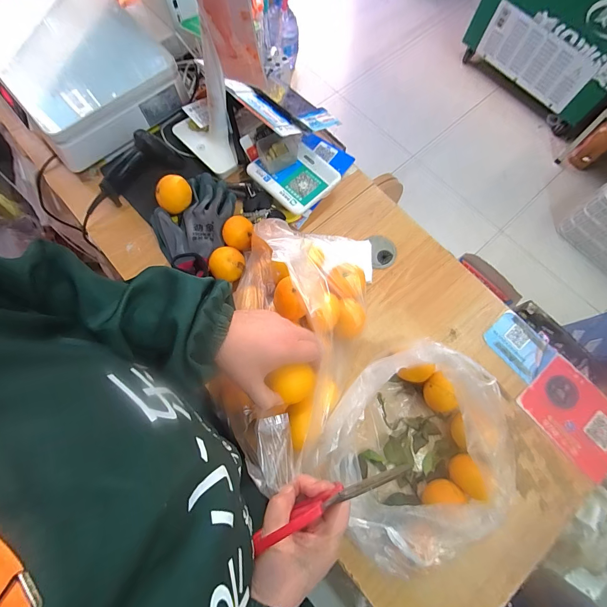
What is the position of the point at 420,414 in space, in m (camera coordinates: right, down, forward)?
(0.182, 0.173, 0.504)

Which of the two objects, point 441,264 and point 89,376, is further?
point 441,264

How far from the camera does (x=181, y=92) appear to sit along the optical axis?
2.070ft

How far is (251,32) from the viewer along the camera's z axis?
41.7 cm

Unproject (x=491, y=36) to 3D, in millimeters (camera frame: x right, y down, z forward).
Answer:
(993, -1412, 1709)

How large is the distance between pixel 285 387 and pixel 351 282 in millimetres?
219

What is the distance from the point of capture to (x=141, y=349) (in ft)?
1.114

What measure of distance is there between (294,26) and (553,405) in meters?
2.038

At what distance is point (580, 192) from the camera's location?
1.682 metres

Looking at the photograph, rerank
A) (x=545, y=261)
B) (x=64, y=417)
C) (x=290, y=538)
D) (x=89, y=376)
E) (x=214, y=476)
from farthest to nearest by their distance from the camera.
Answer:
(x=545, y=261), (x=290, y=538), (x=214, y=476), (x=89, y=376), (x=64, y=417)

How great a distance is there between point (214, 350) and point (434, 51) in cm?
239.8

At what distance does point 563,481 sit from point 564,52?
196.9 cm

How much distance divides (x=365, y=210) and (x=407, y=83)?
1.744 m

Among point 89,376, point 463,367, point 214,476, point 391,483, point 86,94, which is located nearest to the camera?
point 89,376

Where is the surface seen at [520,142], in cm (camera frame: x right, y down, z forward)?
(117.1, -86.5, 174.0)

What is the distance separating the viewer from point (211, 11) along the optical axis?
1.414 ft

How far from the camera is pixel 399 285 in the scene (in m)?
0.571

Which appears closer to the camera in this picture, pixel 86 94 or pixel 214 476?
pixel 214 476

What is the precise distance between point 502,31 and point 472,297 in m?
1.903

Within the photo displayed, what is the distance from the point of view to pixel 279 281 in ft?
1.524

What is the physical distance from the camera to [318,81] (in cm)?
181.5

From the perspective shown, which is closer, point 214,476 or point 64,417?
point 64,417

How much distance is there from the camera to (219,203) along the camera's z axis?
567 millimetres
